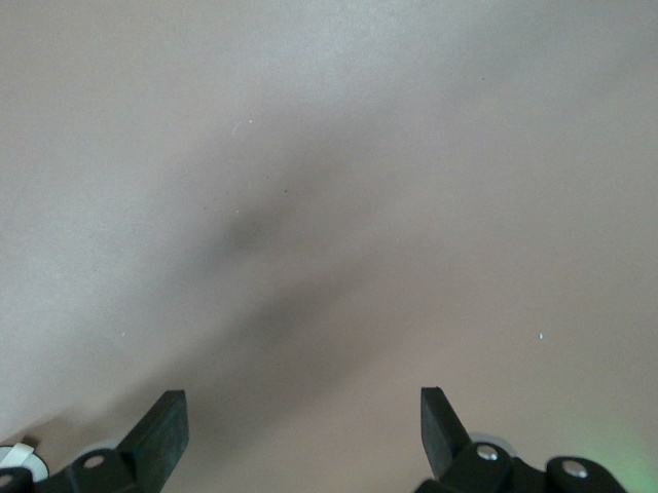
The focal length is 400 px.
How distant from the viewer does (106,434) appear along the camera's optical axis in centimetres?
47.0

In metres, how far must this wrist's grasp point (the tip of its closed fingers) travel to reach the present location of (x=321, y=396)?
0.315

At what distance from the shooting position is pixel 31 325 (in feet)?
1.357

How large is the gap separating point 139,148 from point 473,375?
41.7 centimetres

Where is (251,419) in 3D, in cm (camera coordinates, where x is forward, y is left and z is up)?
(46.9, 9.5, -20.3)

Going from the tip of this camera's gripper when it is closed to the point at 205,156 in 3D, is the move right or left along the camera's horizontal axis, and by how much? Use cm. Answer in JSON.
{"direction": "left", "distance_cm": 10.1}

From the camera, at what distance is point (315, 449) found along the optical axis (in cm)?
48.8

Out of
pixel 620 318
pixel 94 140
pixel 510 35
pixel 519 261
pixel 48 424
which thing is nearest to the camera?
pixel 510 35

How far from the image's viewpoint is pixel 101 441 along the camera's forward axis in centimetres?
47.1

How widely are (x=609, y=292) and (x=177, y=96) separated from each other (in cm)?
46.5

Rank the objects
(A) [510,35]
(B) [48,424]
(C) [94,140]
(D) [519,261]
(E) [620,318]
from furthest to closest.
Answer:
(B) [48,424] > (E) [620,318] > (D) [519,261] > (C) [94,140] > (A) [510,35]

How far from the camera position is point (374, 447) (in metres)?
0.488

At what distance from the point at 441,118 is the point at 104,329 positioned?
397 mm

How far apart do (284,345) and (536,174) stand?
30.4cm

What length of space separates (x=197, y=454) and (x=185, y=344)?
162 mm

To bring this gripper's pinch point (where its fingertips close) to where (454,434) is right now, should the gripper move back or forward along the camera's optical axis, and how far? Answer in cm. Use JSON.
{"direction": "back", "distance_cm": 4.9}

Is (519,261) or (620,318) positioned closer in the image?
(519,261)

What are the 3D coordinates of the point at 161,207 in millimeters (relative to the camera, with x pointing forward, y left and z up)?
(369, 158, 37)

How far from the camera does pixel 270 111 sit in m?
0.339

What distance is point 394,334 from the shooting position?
42.8 cm

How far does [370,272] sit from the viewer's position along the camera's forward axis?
39.9cm

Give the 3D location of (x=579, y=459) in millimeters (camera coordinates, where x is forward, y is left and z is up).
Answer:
(97, -61, -52)

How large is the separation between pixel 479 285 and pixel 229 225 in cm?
25.7

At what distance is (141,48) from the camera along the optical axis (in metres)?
0.319

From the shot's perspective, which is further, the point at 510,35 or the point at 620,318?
the point at 620,318

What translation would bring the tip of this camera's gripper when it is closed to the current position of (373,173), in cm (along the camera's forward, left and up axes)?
(19.7, -4.9, 12.8)

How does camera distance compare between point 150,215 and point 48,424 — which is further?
point 48,424
